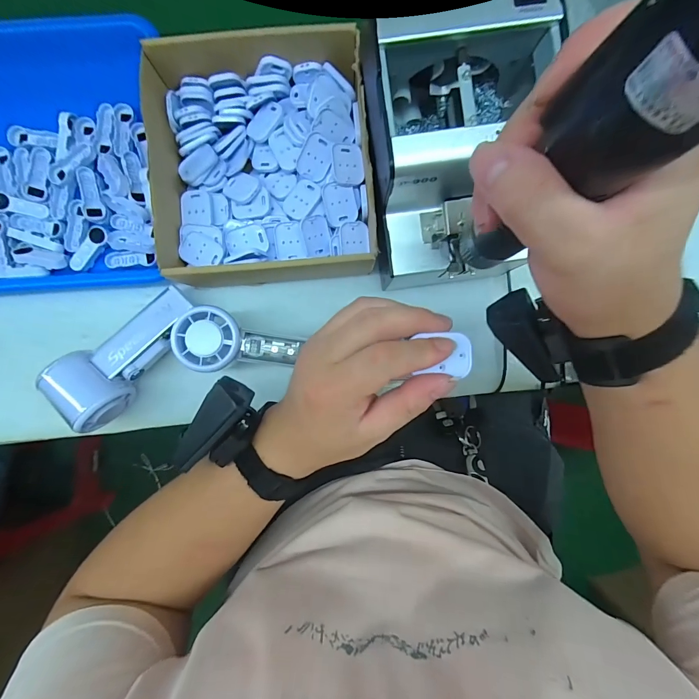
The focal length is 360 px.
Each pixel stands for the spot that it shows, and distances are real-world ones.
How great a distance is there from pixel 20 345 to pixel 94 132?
25.2 centimetres

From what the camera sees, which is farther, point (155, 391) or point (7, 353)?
point (7, 353)

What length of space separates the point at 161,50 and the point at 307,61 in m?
0.122

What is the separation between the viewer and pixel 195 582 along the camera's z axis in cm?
27.5

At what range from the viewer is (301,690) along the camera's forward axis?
184mm

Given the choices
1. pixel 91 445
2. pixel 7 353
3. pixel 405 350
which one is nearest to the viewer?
pixel 405 350

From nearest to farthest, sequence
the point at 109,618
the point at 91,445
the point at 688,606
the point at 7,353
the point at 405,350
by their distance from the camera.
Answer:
the point at 405,350 < the point at 688,606 < the point at 109,618 < the point at 7,353 < the point at 91,445

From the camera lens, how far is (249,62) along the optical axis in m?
0.326

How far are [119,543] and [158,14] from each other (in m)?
1.852

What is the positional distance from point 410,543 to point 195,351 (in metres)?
0.235

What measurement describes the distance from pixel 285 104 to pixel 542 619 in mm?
449

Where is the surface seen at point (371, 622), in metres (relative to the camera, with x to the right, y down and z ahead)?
(0.014, 0.175, 0.229)

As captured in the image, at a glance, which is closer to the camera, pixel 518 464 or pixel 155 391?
pixel 155 391

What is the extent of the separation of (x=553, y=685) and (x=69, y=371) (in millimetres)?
405

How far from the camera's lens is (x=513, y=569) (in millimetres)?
254

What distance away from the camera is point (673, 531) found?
0.233 meters

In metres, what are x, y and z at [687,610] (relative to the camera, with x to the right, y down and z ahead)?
(0.211, 0.163, 0.223)

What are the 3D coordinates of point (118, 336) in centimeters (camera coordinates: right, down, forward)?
(-21.6, -1.2, 33.6)

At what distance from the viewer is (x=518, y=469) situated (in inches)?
18.40

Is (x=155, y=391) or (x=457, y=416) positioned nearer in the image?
(x=155, y=391)

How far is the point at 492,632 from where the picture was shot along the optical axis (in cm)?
21.4

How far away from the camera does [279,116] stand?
1.107 feet

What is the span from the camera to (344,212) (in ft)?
1.124
